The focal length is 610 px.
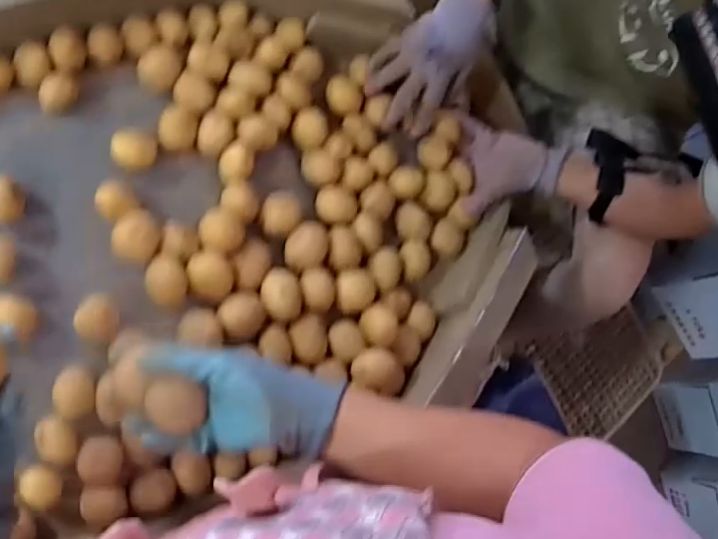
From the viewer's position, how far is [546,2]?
0.833m

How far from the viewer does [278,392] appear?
18.00 inches

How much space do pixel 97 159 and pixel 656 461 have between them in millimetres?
1753

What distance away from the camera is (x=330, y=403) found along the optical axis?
17.97 inches

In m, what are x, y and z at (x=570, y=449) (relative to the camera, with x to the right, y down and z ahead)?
(0.165, 0.134, 0.427)

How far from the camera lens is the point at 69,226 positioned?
56.4 cm

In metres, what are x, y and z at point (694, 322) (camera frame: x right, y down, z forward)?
(0.790, 0.150, 1.262)

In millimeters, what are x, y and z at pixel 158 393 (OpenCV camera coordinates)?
(-151, 100, 454)

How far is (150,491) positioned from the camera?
524mm

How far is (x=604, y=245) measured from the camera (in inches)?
29.65

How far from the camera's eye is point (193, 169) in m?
0.635

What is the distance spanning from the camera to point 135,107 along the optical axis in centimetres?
60.3

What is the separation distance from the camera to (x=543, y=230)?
0.908 metres
